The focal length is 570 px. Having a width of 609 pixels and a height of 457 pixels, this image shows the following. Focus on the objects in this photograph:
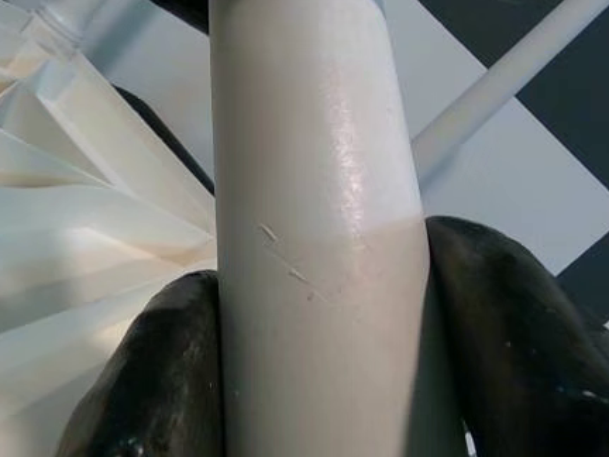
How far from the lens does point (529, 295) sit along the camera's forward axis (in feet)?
0.229

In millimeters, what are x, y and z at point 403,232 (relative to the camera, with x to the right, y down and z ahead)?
(14, 0, 83)

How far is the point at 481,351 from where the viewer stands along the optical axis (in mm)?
69

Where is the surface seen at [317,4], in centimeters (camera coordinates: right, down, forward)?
(0.2, -3.7, 9.3)

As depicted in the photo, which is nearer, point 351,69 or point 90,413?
point 90,413

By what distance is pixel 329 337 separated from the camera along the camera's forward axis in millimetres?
76

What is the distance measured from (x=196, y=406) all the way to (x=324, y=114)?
0.046 meters

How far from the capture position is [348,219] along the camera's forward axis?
0.266ft

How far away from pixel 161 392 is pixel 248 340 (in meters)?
0.018

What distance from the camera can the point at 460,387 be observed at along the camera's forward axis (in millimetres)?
77

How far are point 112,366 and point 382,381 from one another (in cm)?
3.4

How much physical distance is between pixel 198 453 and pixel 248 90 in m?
0.054

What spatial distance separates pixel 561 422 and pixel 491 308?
1.5 centimetres

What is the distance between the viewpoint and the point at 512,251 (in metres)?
0.078

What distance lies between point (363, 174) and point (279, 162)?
12mm

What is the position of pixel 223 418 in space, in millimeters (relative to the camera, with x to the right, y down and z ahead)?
(-12, 27, 81)

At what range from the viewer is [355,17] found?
96 mm

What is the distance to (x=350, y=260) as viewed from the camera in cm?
7.8

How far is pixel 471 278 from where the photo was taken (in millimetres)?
76
